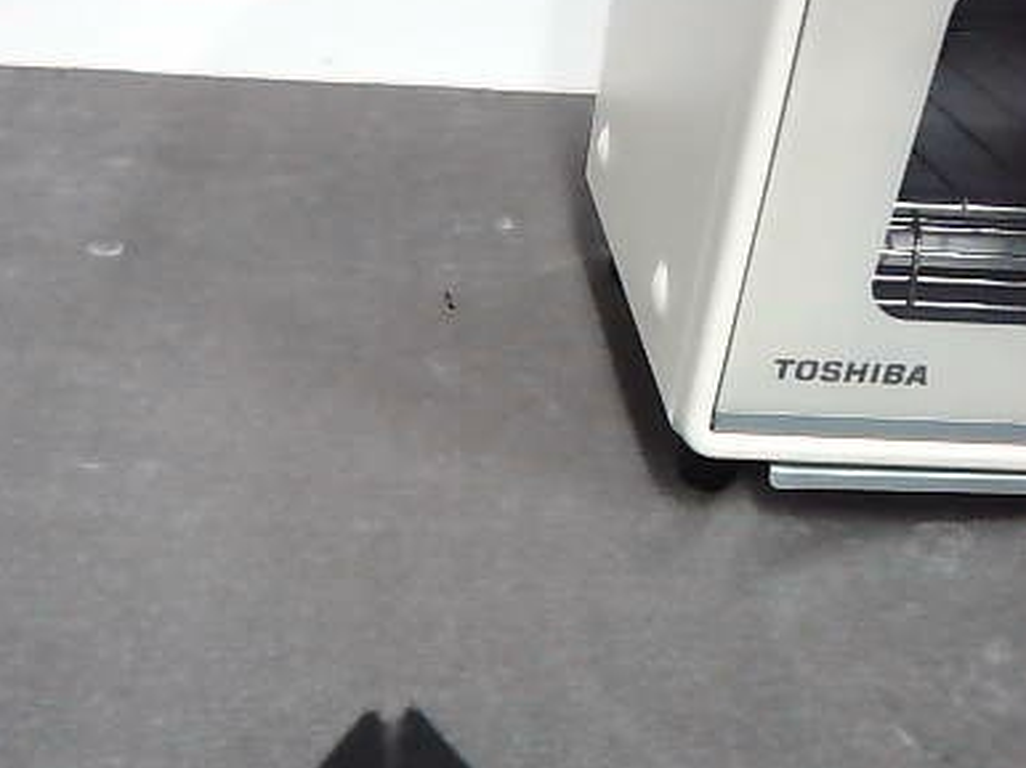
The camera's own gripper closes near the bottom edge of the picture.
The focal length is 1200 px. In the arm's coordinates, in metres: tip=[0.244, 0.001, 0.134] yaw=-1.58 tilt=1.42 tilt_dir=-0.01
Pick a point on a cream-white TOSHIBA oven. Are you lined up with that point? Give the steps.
Cream-white TOSHIBA oven: at (910, 152)
Where the gripper would land if it went straight down: below the picture
Offset right in the picture: about 0.123 m
Offset up in the picture: about 0.197 m
Picture right, in the arm's axes = (cos(yaw), sin(yaw)) = (cos(-1.58), sin(-1.58)) = (-0.009, -1.000)
Picture up, in the arm's axes = (-sin(yaw), cos(yaw)) = (1.000, -0.009)
Move = offset right * picture right + offset up * picture up = 0.123 * (-0.009, -1.000) + 0.197 * (1.000, -0.009) = (0.196, -0.125) m
Target = tip + move = (0.244, 0.001) + (0.196, -0.125) = (0.440, -0.124) m
Distance to move = sqrt(0.196^2 + (-0.125)^2) = 0.232 m
Lined up (within 0.02 m)? 0.232 >= 0.02, so no
